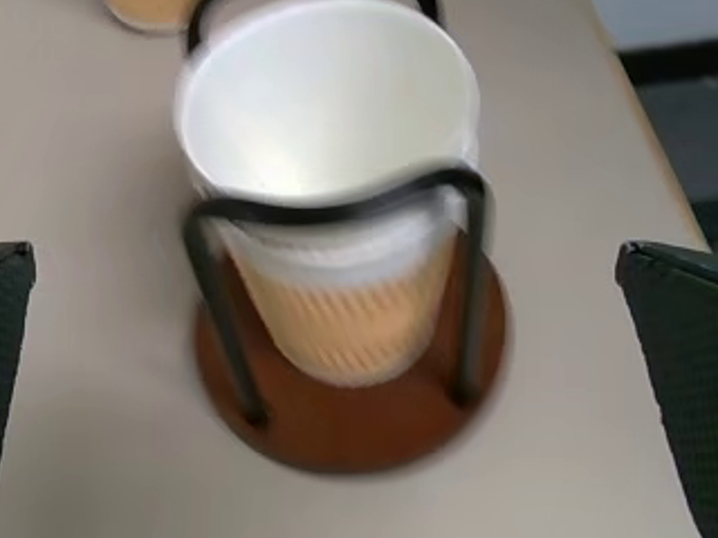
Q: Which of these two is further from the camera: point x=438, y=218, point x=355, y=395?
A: point x=355, y=395
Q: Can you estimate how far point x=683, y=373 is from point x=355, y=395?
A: roughly 187 millimeters
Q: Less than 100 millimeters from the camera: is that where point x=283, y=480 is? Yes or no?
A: no
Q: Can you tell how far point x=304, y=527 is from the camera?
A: roughly 266 millimeters
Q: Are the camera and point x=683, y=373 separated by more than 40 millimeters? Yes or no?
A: yes
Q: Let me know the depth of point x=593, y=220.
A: roughly 317 millimeters
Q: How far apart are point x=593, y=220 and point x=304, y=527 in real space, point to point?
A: roughly 143 millimeters
